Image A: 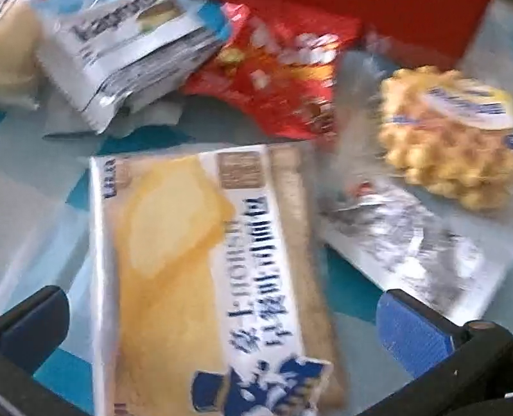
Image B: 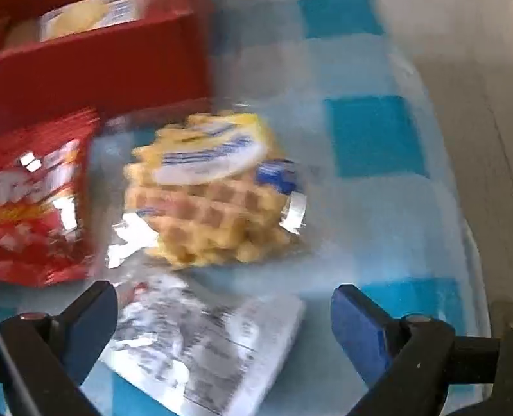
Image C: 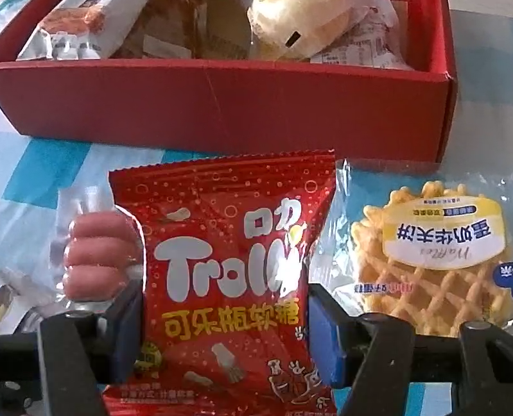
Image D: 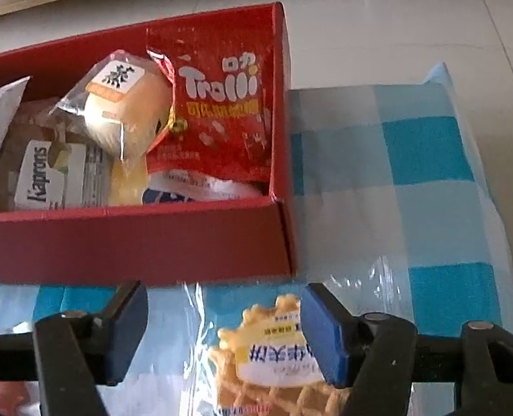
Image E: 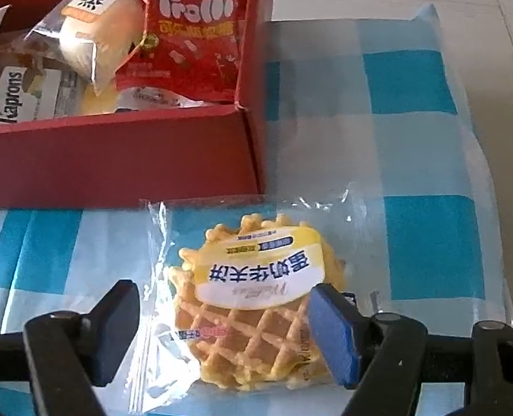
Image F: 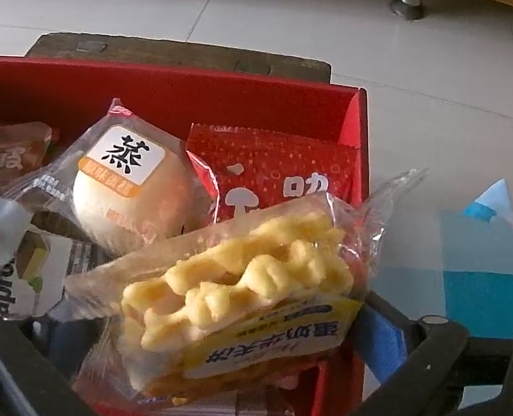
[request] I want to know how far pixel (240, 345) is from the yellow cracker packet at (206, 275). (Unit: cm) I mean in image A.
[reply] Approx. 2.9 cm.
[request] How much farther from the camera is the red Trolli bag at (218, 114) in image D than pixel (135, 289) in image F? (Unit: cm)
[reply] 15.6 cm.
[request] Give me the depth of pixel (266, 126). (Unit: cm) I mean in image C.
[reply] Approx. 24.6 cm.
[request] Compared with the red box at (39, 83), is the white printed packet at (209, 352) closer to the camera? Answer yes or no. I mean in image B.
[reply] Yes.
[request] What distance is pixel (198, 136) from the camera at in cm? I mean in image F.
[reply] Approx. 21.4 cm.
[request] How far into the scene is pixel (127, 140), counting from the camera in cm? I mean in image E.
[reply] Approx. 20.8 cm.
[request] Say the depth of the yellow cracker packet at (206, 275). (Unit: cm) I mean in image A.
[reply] Approx. 17.0 cm.
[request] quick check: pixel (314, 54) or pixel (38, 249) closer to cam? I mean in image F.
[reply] Pixel (38, 249).
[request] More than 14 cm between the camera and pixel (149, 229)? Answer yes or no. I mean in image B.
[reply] Yes.
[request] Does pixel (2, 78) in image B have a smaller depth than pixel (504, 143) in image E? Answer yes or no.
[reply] Yes.
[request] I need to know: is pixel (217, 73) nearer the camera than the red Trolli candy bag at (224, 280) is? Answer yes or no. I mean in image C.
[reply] No.
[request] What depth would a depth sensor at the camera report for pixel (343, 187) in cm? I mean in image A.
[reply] Approx. 22.0 cm.
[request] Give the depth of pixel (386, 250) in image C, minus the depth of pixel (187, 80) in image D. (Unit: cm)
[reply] -6.0 cm.
